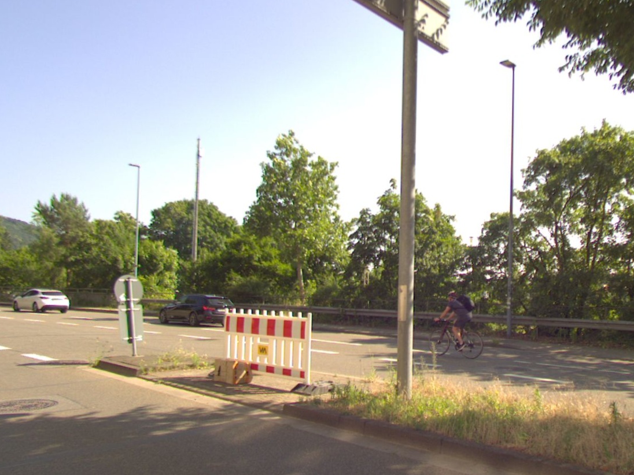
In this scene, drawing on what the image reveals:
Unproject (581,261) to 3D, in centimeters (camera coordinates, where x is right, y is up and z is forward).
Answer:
(1023, -87, 2114)

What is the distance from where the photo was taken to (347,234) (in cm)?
3325

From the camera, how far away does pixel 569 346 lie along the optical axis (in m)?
16.9

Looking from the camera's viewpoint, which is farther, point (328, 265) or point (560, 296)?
point (328, 265)

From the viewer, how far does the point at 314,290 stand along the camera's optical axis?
30.6 meters

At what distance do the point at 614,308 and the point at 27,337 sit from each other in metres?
18.6

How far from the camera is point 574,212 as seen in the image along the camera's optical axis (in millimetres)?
24008

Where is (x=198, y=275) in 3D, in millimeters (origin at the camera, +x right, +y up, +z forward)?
(-7676, -2486, 39771)

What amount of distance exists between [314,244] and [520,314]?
41.4 feet

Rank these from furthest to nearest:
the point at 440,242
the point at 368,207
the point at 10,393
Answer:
the point at 368,207 → the point at 440,242 → the point at 10,393

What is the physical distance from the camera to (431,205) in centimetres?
2911

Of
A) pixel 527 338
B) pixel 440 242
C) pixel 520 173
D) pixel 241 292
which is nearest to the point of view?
pixel 527 338

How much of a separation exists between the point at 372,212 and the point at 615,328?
46.4 feet

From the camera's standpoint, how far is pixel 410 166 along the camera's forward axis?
7307mm

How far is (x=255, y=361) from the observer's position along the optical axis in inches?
361

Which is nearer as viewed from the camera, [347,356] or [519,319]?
[347,356]

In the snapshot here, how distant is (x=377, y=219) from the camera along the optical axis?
27.1 m

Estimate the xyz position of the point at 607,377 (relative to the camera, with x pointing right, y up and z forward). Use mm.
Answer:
(5397, -2515, 9961)

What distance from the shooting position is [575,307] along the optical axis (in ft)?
65.4

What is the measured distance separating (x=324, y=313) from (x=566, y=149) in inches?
544

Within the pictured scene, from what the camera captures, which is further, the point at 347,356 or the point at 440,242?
the point at 440,242

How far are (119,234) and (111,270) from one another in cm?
335

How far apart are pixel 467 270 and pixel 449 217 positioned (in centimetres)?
437
